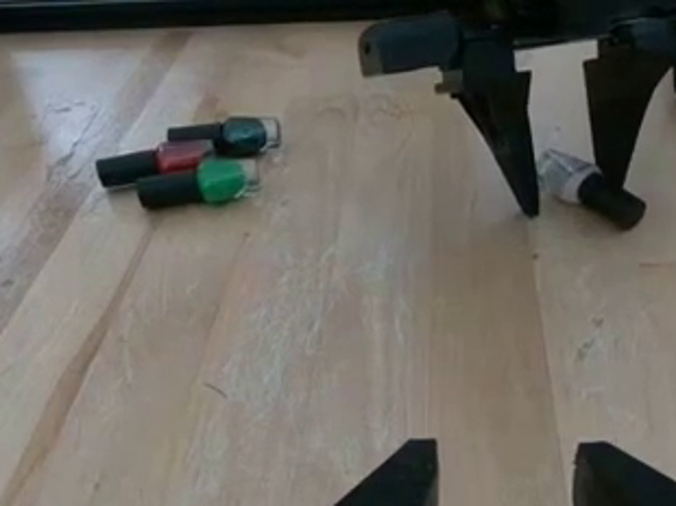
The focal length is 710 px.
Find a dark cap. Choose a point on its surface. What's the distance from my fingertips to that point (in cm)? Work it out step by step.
Where the fingertips would meet: at (504, 465), depth ≈ 10.9 cm
Dark cap: at (607, 197), depth ≈ 34.4 cm
Forward = object depth - fingertip depth = 34.4 - 10.9 = 23.5 cm
Right of the fingertips ≈ 7.3 cm
Down from the fingertips ≈ -9.0 cm
Total distance = √(forward² + right² + down²) = √(23.5² + 7.3² + (-9.0)²) = 26.2 cm
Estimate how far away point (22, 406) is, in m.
0.273
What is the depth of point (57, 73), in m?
0.498
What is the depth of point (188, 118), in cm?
44.0
